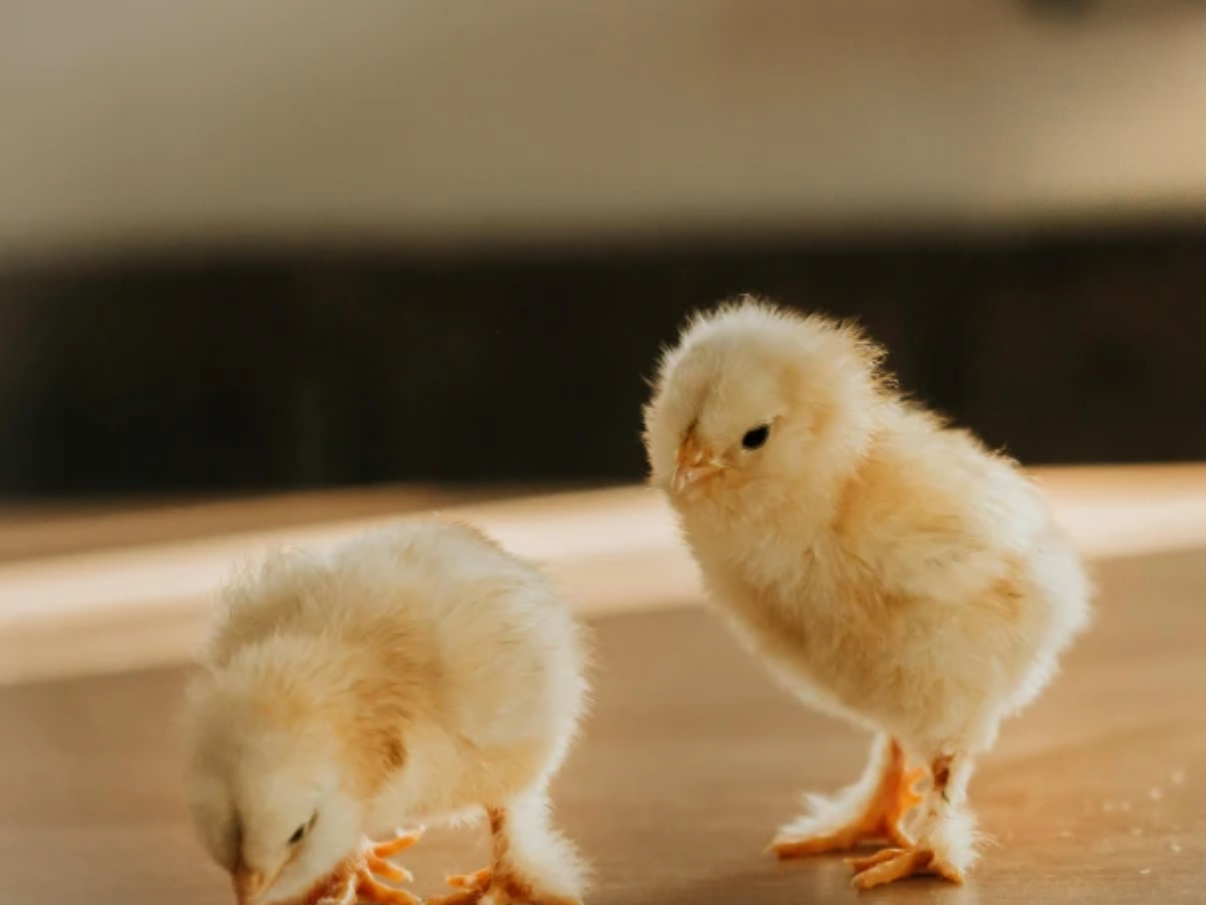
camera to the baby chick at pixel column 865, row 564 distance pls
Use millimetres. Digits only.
388
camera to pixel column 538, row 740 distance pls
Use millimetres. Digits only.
383
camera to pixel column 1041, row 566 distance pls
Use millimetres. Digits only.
406
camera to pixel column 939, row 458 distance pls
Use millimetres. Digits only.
405
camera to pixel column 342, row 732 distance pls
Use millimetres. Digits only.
358
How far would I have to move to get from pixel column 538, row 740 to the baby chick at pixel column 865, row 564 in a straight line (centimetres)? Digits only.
5.9
